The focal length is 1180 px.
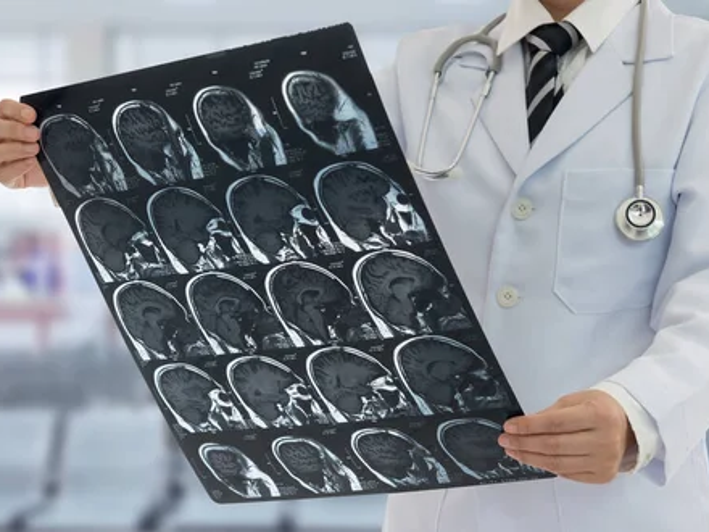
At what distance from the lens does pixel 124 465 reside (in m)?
6.78

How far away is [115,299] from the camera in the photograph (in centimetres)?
108

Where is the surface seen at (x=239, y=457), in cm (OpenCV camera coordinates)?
(-11, 18, 109)

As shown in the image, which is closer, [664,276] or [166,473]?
[664,276]

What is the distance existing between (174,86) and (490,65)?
0.36 m

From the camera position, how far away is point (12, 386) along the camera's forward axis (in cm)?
749

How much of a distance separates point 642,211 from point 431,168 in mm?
208

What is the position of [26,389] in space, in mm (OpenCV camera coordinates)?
(-2084, 784, 7415)

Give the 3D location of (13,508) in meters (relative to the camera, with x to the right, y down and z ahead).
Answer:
(-1.84, 1.31, 6.31)

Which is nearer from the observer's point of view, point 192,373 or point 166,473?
point 192,373

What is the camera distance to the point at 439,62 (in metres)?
1.17

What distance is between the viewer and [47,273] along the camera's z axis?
349 inches

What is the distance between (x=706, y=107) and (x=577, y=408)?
0.35 m

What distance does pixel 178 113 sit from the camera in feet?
3.16

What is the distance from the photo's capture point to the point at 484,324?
1091 millimetres

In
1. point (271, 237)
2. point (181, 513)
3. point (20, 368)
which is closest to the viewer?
point (271, 237)

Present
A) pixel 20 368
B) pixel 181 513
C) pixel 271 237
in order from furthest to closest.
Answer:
pixel 20 368 → pixel 181 513 → pixel 271 237

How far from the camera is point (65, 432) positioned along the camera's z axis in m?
6.97

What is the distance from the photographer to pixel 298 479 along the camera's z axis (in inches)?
42.2

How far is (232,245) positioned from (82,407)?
662 cm

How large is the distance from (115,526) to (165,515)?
15.9 inches

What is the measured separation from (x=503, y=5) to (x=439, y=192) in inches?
277
